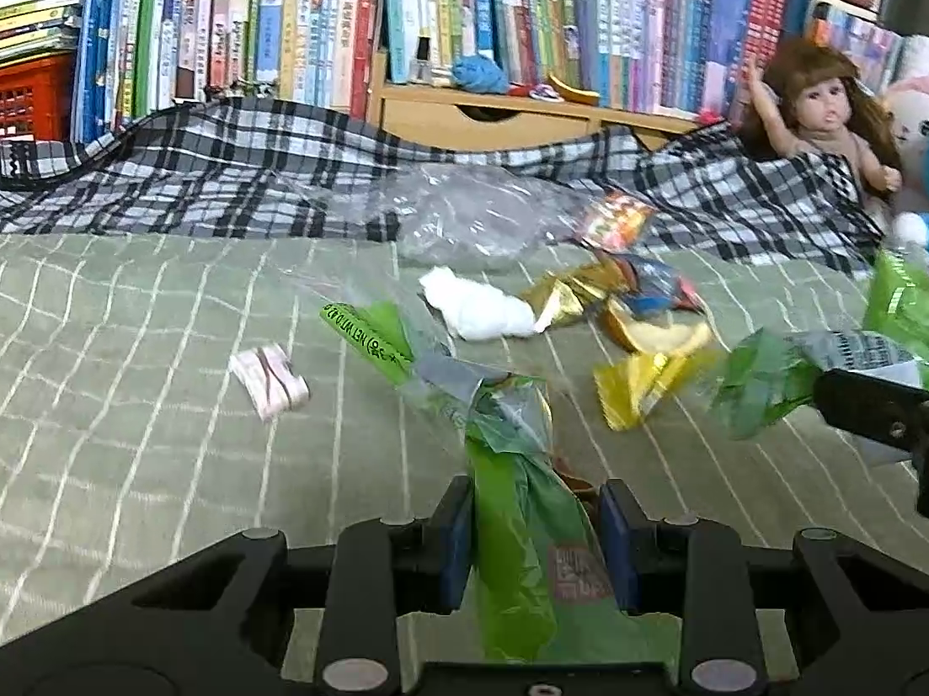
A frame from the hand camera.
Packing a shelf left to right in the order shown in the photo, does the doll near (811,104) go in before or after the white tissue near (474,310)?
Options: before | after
after
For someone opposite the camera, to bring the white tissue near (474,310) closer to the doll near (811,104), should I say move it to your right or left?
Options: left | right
left
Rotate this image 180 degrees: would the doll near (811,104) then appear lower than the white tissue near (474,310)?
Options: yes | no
yes
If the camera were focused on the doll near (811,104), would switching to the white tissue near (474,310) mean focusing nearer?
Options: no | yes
yes
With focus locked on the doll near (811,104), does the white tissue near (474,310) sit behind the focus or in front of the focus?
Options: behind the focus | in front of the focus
in front of the focus
